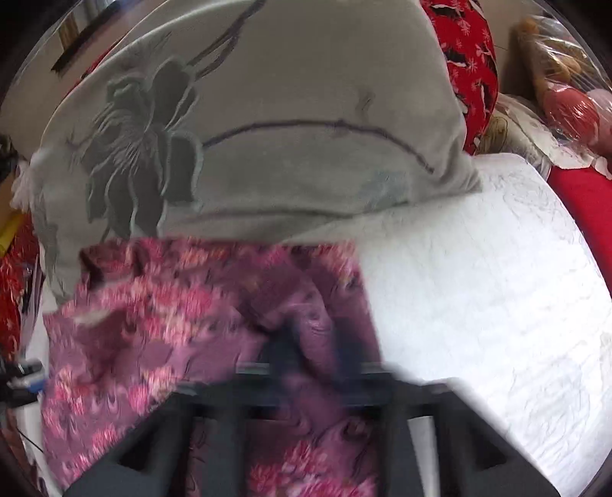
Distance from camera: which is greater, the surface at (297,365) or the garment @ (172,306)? That's the garment @ (172,306).
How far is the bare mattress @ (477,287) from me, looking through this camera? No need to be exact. The bare mattress @ (477,287) sits about 13 cm away.
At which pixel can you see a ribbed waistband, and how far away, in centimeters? I'd need a view that shows the ribbed waistband, and this one doesn't.
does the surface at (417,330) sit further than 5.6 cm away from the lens yes
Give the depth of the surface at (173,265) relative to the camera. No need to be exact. I'd say 16 cm.
